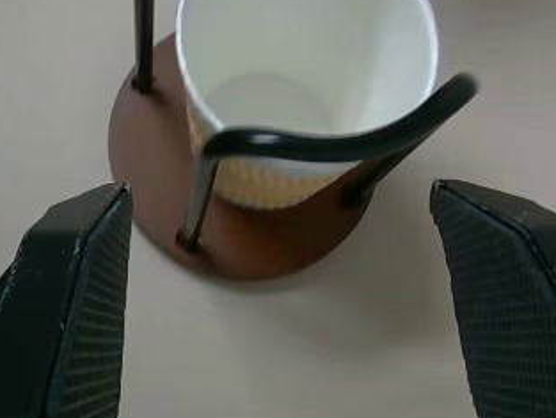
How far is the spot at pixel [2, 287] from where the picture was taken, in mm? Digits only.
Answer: 70
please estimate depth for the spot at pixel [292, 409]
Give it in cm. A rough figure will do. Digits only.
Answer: 26
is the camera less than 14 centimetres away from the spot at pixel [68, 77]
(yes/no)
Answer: no
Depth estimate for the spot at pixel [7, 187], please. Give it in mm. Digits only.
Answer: 252
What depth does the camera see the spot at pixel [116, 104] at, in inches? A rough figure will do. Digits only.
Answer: 10
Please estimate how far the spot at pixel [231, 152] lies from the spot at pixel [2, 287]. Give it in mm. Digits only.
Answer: 88
